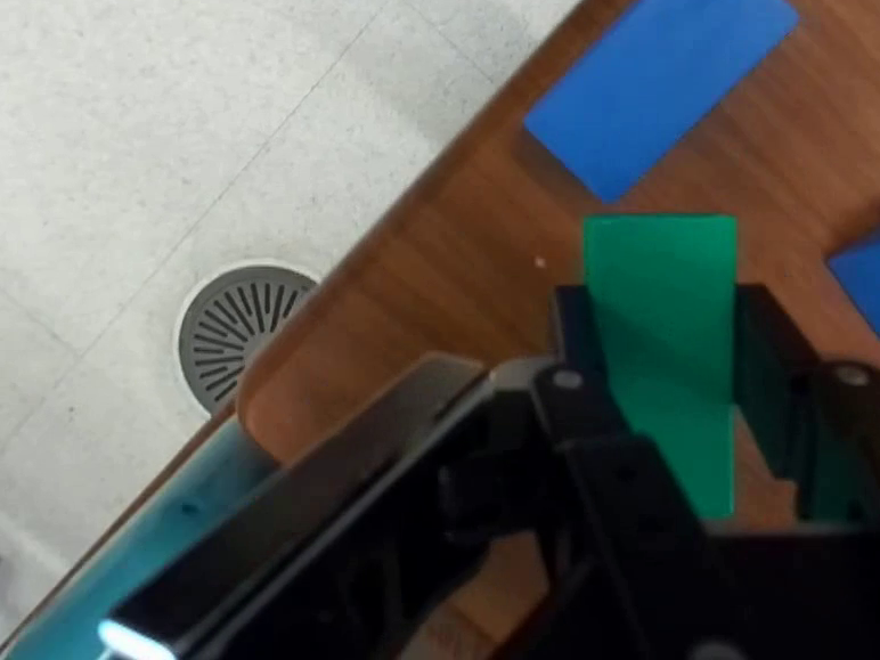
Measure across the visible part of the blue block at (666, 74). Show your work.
Actual size ~ 2.8 cm
Edge pixels: (615, 22), (705, 113)
Apparent size = sqrt((705 - 615)**2 + (113 - 22)**2) = 128 px
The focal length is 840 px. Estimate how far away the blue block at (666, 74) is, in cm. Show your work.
Distance from the camera = focal length * actual size / apparent size = 840 * 2.8 / 128 = 18.4 cm
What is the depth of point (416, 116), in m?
0.976
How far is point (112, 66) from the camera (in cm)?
98.0
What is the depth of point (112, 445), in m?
1.069
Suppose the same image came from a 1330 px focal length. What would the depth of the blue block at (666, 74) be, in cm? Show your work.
Distance from the camera = focal length * actual size / apparent size = 1330 * 2.8 / 128 = 29.1 cm
